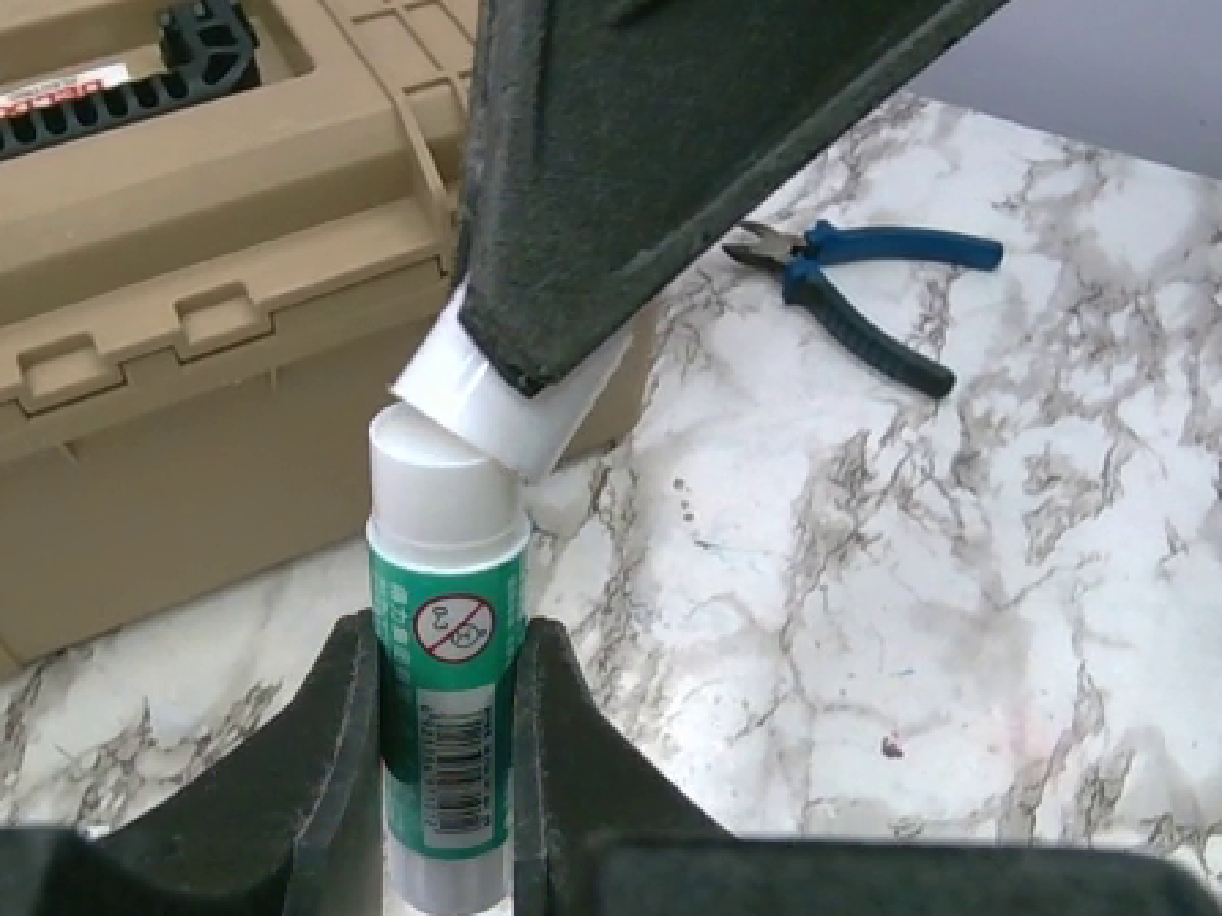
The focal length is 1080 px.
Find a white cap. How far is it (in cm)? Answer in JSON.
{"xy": [449, 381], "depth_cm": 11.3}
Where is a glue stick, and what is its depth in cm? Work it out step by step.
Position in the image: (449, 531)
Endpoints: (386, 660), (515, 660)
Size in the image = 515 - 386 = 129 px
Actual size ≈ 1.5 cm
Depth = focal length · actual size / size in the image = 1080 · 1.5 / 129 = 12.6 cm
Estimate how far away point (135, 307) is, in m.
0.329
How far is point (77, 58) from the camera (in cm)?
38.9
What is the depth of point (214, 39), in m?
0.369
